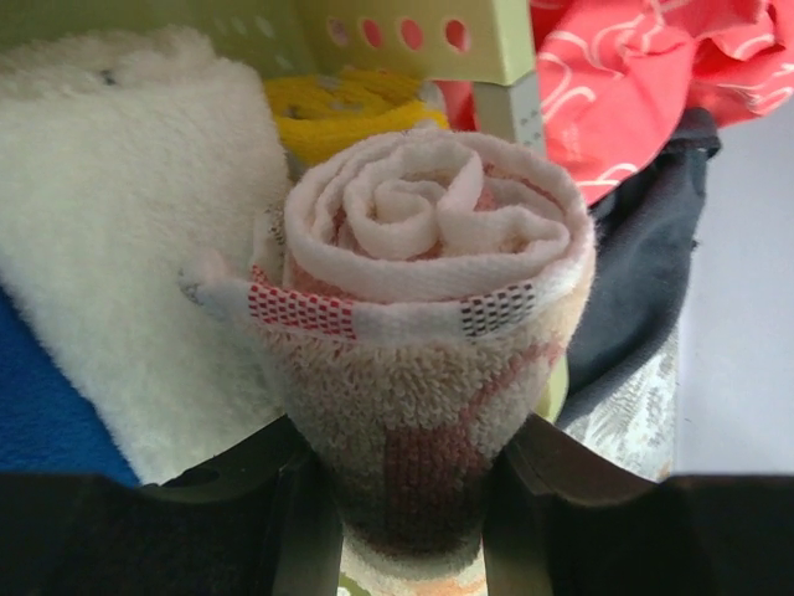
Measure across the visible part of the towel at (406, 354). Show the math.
Real size ≈ 5.4 cm
Endpoints: (297, 427), (593, 233)
Size in the image = √((593 - 297)² + (427 - 233)²) = 354 px
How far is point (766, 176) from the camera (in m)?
0.387
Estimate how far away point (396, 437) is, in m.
0.081
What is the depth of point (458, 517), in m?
0.095
